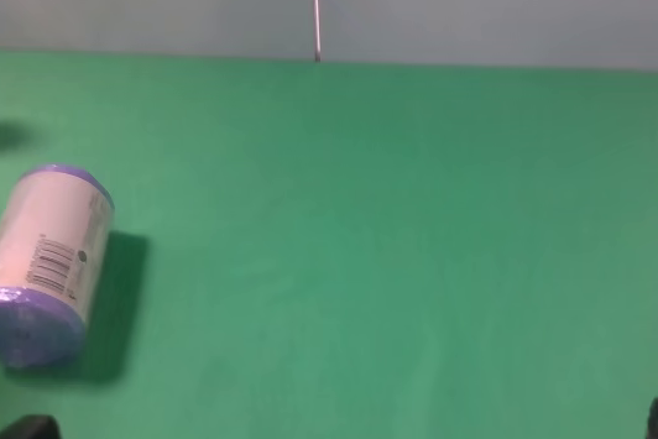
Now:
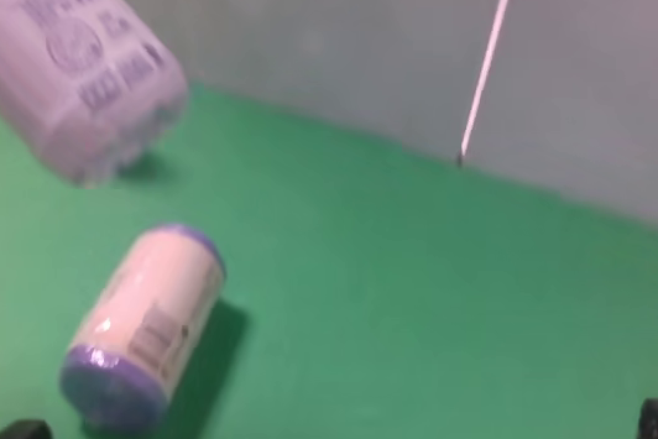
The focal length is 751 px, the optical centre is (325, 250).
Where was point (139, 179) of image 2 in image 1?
[8, 147]
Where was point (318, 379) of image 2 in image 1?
[226, 274]
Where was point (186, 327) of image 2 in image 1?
[82, 252]
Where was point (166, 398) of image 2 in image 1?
[80, 318]
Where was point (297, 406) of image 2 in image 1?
[212, 301]
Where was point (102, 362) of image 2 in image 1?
[4, 297]
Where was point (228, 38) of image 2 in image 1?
out of view
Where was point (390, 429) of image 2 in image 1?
[302, 297]
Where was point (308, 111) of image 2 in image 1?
[161, 48]
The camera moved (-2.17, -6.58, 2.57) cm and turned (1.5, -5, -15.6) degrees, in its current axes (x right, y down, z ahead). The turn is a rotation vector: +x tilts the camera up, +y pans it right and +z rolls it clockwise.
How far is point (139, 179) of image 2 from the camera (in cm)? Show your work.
In image 1: (8, 147)
Lens distortion: small
Corrected for the turn = (8, 147) rotated by (-1.5, 5, 15.6) degrees = (118, 100)
Disparity in y = 100 - 179 = -79 px
Pixels from centre = 100 - 250 = -150 px
Depth = (focal length * move down - pixels from centre * move ahead) / disparity = (751 * (-6.58) - (-150) * 2.57) / (-79) = (-4941.58 - (-385.5)) / (-79) = -4556.08 / (-79) = 57.7 cm
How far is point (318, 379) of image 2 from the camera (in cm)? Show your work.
In image 1: (226, 274)
Lens distortion: small
Corrected for the turn = (226, 274) rotated by (-1.5, 5, 15.6) degrees = (286, 275)
Disparity in y = 275 - 379 = -104 px
Pixels from centre = 275 - 250 = 25 px
Depth = (focal length * move down - pixels from centre * move ahead) / disparity = (751 * (-6.58) - 25 * 2.57) / (-104) = (-4941.58 - 64.25) / (-104) = -5005.83 / (-104) = 48.1 cm
